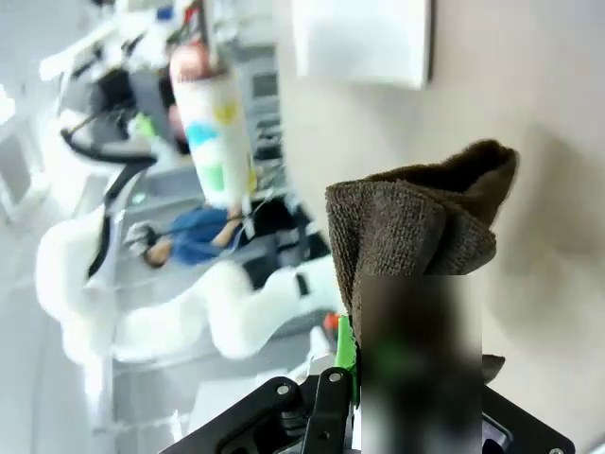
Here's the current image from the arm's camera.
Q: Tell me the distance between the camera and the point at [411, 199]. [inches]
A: 4.5 inches
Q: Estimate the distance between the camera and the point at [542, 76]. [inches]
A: 6.1 inches
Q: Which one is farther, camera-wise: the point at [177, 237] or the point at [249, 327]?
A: the point at [177, 237]
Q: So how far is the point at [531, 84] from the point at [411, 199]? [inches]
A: 5.7 inches
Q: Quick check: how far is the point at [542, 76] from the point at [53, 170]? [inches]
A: 138.3 inches
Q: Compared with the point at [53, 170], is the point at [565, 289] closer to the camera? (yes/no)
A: yes
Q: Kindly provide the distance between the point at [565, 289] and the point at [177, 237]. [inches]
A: 82.5 inches
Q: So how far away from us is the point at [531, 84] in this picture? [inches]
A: 6.5 inches
